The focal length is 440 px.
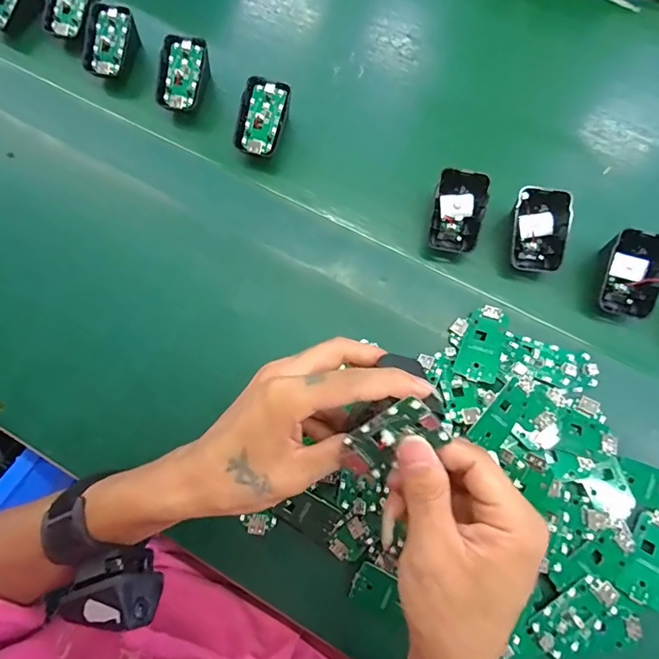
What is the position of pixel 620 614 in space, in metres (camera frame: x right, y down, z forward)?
(0.206, 0.201, 0.327)

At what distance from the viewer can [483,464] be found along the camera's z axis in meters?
0.229

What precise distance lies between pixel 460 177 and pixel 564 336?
164 millimetres

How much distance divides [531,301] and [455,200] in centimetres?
11.2

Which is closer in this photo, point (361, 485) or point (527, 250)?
point (361, 485)

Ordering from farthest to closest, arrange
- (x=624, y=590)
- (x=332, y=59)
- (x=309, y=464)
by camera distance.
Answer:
1. (x=332, y=59)
2. (x=624, y=590)
3. (x=309, y=464)

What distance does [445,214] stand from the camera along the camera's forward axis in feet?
1.262

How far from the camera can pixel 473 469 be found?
230 mm

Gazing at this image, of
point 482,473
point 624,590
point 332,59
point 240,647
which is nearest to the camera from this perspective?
point 482,473

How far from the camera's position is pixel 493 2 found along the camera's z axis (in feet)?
1.559

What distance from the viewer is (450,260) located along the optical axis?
16.11 inches

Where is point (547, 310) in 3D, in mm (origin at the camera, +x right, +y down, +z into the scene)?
(194, -18, 394)

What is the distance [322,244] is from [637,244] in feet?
0.857

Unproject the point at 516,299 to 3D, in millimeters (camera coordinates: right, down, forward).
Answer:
(167, -28, 393)

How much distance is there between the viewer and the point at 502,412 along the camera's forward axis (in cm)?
33.5

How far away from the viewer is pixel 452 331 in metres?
0.366

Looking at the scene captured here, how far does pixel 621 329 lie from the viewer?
0.391 m

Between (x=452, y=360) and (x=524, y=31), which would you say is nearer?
(x=452, y=360)

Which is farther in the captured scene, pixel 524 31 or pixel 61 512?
pixel 524 31

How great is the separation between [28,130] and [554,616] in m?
0.621

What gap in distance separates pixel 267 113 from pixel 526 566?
392 mm

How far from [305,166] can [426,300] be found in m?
0.178

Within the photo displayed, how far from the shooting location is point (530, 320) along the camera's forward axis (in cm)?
37.8
